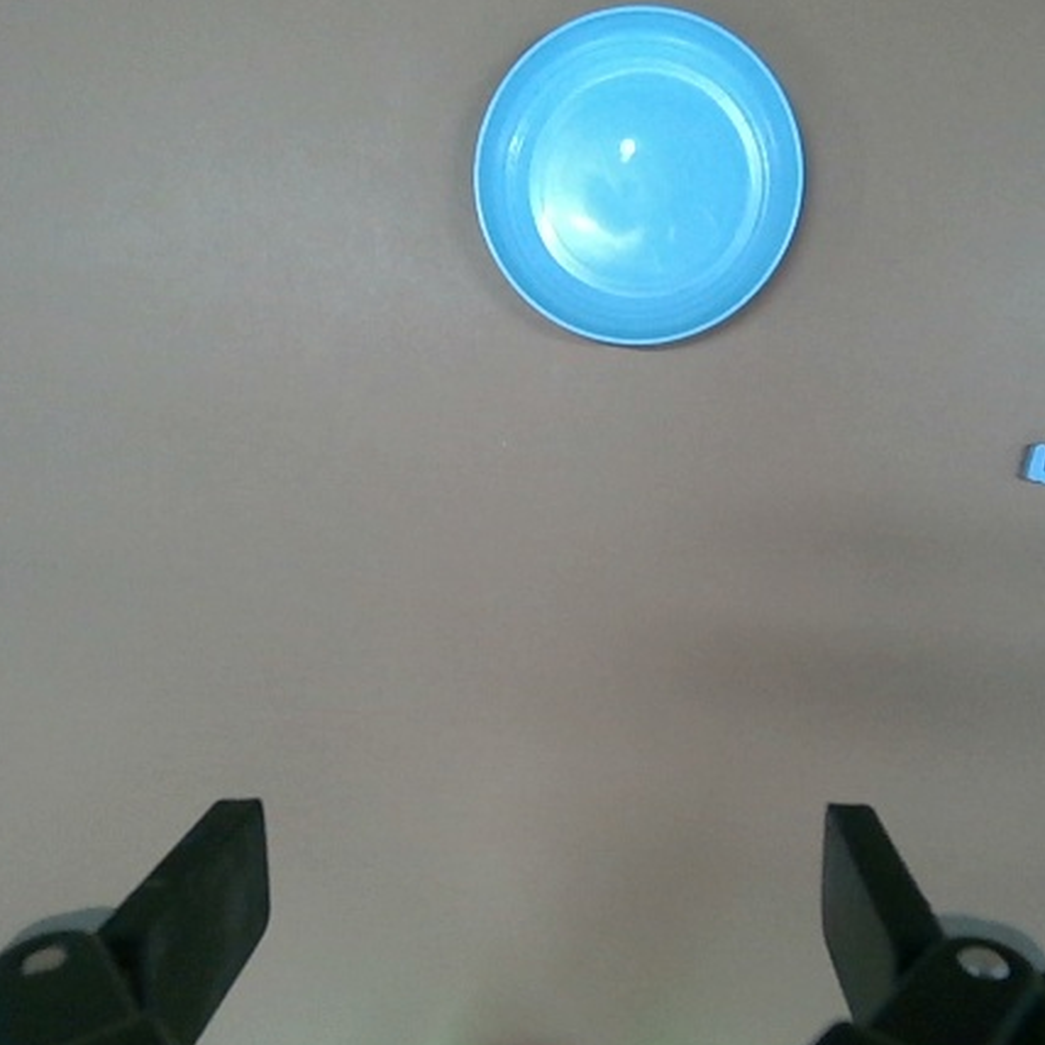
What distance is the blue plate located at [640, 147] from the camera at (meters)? The range from the camera to the blue plate located at [640, 147] is 0.586 m.
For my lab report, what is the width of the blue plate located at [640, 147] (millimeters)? Measured across, the blue plate located at [640, 147] comes to 198 mm.
